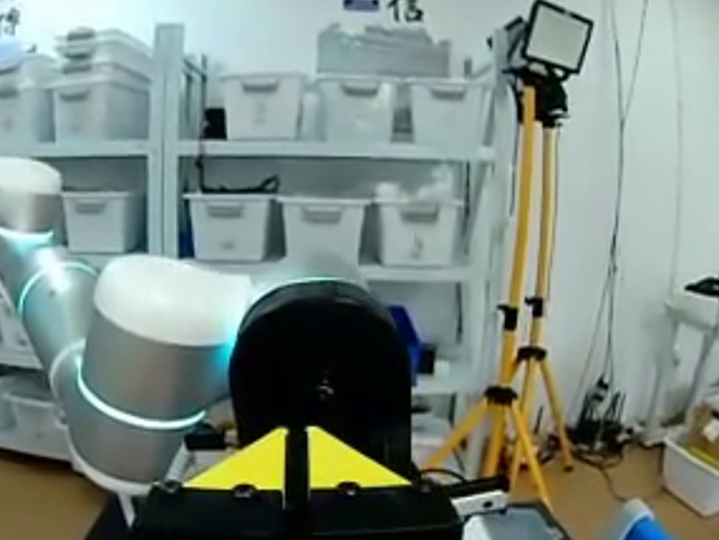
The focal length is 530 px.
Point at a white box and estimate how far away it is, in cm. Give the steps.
Pixel: (225, 220)
Opposite edges: (192, 227), (268, 227)
Apparent size = 268 - 192 = 76 px
True size ~ 25.8 cm
Distance from the camera = focal length * true size / apparent size = 530 * 25.8 / 76 = 179.9 cm
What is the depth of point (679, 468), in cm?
165.8
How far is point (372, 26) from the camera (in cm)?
224.1
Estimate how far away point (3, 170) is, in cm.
57.6
